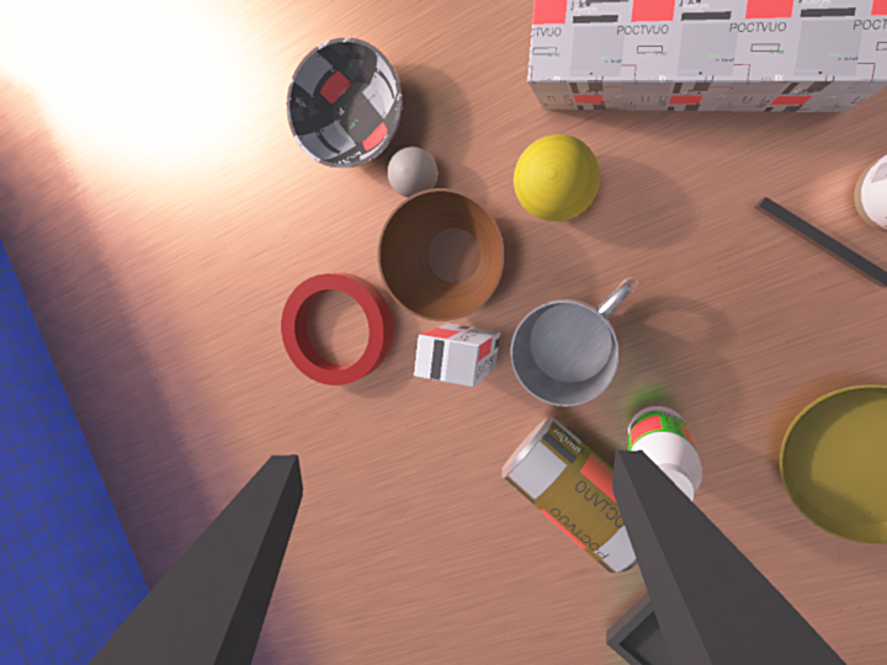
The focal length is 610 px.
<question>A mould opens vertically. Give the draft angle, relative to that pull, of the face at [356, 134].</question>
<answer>Approximately 89°.</answer>
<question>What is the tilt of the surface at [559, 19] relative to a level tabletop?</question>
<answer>Approximately 0°.</answer>
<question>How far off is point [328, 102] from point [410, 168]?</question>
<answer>Approximately 0.116m.</answer>
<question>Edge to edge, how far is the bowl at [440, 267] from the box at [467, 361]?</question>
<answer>Approximately 0.008m.</answer>
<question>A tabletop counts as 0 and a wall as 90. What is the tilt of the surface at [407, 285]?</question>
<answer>Approximately 59°.</answer>
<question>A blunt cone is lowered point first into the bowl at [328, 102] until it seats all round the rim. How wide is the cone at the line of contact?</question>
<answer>Approximately 0.099m.</answer>
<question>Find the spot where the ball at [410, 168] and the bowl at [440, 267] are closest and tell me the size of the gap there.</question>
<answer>Approximately 0.010m.</answer>
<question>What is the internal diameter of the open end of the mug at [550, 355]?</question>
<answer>Approximately 0.078m.</answer>
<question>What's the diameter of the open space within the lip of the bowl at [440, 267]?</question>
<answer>Approximately 0.104m.</answer>
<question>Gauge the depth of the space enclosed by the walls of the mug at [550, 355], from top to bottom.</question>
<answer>Approximately 0.060m.</answer>
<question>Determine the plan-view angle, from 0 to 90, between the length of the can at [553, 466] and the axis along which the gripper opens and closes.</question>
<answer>Approximately 40°.</answer>
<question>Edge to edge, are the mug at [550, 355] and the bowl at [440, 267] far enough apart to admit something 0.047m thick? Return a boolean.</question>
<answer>False</answer>
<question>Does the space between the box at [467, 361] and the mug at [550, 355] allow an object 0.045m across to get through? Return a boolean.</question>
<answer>False</answer>
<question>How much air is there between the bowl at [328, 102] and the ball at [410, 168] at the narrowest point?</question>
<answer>Approximately 0.009m.</answer>
